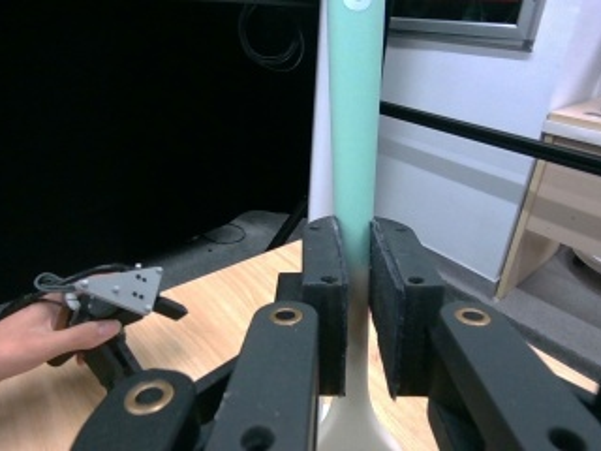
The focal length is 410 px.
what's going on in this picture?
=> a dark gripper is holding a long teal and whitish object upright over a wooden table, while a person's hand on the left holds a black device with a grey plate and cables.
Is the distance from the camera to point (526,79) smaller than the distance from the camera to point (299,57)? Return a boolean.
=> true
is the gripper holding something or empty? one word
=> holding
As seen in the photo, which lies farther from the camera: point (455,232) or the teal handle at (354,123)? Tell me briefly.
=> Point (455,232), by depth.
